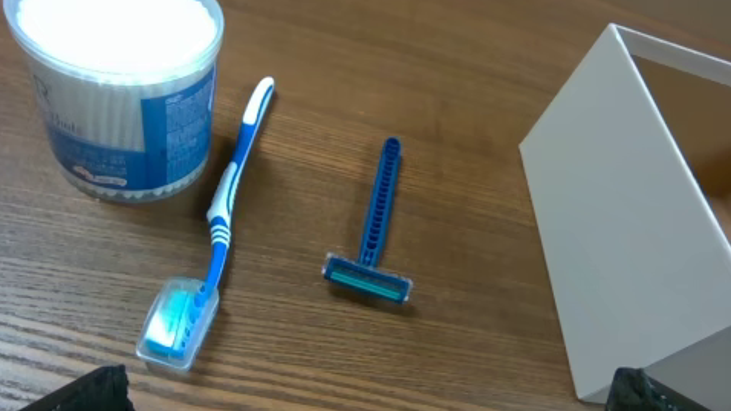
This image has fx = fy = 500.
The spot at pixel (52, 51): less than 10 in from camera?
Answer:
yes
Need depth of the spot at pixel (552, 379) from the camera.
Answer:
25 cm
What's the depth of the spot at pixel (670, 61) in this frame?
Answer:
30 cm
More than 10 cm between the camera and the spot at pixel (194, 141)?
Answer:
yes
